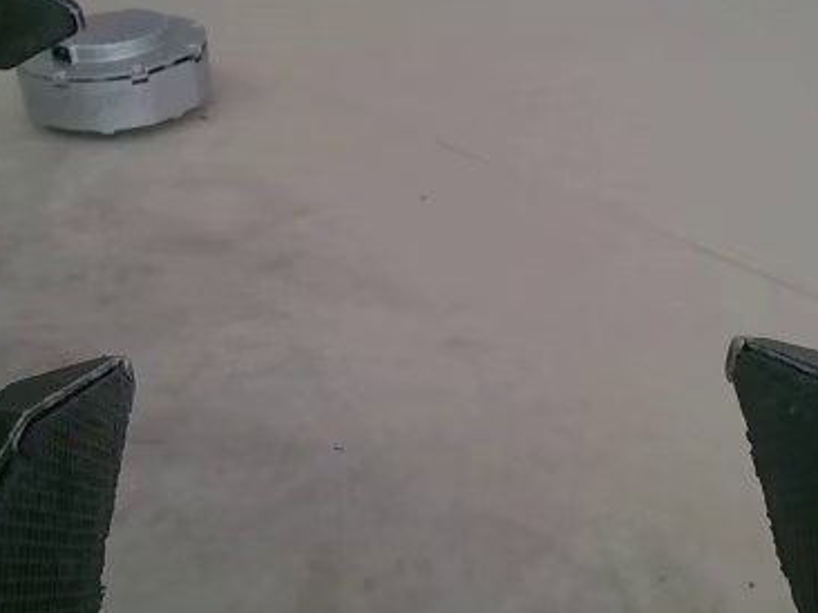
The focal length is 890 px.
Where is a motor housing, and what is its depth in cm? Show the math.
Pixel: (117, 72)
Endpoints: (22, 88), (207, 57)
Size in pixels = √((207 − 22)² + (88 − 57)²) = 188 px
Physical size ≈ 7.8 cm
Distance from the camera = focal length × physical size ÷ size in pixels = 890 × 7.8 ÷ 188 = 36.9 cm
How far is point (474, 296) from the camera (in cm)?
27.4
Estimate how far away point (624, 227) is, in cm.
30.7
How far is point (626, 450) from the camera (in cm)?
21.7
